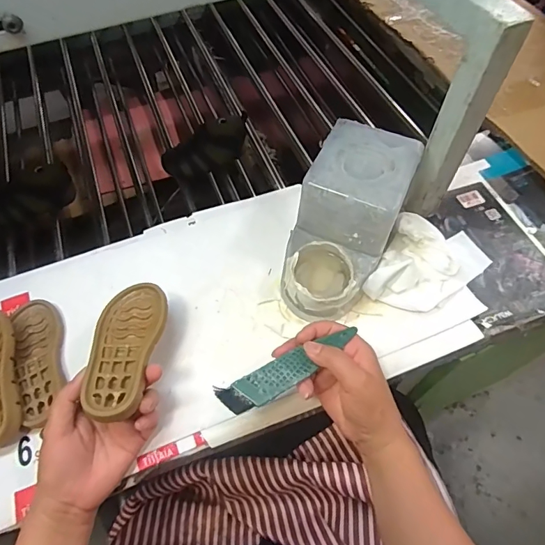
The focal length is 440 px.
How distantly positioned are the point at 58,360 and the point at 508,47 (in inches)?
20.73

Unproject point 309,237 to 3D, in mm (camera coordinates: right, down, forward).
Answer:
(41, -42, 508)

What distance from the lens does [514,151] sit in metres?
0.631

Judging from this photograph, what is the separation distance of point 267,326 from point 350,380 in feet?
0.430

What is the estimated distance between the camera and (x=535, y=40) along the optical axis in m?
0.763

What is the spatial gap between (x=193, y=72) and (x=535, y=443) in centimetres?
135.7

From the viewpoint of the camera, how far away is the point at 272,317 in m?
0.500

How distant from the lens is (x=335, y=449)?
1.864ft

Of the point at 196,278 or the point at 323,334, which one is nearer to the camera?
the point at 323,334

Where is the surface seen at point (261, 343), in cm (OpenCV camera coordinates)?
(-1.4, 7.7, 48.4)

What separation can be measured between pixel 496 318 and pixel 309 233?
0.743 ft

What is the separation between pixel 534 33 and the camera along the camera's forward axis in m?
0.773

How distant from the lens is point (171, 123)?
129.7 cm

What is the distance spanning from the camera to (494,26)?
0.353 m

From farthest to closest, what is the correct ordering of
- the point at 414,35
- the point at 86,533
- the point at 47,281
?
the point at 414,35 > the point at 47,281 > the point at 86,533

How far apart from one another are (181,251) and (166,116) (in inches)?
36.52

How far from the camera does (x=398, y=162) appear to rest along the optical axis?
467mm

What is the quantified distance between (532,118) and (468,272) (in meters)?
0.306

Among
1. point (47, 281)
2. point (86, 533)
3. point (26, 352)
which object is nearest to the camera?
point (86, 533)

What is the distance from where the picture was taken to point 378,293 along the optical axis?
49.7cm

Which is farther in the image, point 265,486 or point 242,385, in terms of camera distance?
point 265,486

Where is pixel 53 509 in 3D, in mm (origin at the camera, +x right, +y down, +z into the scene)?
(-186, 200, 368)

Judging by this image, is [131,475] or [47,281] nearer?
[131,475]
